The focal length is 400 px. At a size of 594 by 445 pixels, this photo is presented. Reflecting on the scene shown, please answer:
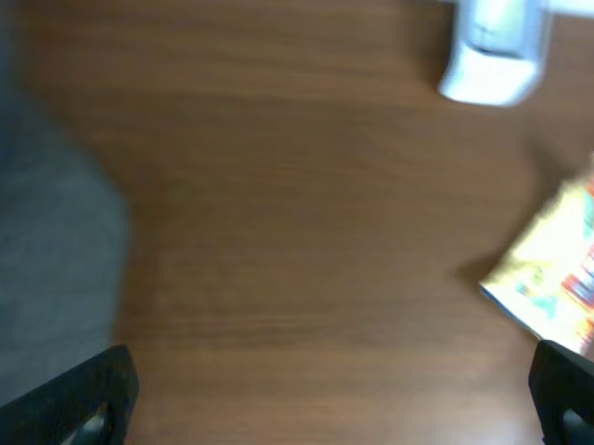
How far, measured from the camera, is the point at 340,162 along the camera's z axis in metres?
0.452

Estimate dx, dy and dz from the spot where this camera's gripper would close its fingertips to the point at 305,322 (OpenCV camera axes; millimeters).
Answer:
(1, 70, 325)

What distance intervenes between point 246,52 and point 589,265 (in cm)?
45.1

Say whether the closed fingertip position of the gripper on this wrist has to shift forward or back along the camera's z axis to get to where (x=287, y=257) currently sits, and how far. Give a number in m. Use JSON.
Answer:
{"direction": "forward", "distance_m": 0.336}

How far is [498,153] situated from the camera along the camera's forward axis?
46.3 cm

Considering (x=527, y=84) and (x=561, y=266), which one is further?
(x=527, y=84)

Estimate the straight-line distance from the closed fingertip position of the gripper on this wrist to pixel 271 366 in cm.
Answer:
33.7

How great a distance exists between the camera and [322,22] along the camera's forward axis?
0.480m

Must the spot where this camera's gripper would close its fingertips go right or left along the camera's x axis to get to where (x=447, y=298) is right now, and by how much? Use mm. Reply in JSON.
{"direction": "right", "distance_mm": 158}

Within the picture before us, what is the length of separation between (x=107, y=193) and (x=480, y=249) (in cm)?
40.8

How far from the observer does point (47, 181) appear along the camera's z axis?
423mm

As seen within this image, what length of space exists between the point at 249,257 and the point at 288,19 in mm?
286

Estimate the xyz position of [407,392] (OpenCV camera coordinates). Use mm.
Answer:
(117, 179, 411)

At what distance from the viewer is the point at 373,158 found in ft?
1.491

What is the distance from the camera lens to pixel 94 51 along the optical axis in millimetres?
460

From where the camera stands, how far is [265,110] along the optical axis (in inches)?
18.02

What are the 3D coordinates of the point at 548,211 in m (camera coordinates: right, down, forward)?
(0.302, -0.013, 0.453)

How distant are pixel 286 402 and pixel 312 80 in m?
0.352

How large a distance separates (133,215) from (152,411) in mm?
194

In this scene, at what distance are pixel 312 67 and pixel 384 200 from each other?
178mm

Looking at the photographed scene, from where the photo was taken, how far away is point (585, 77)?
0.488 meters

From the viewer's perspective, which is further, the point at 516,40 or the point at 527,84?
the point at 527,84

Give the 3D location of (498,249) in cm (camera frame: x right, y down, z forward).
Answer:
(23.2, 3.1, 44.3)

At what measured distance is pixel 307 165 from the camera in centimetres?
44.9
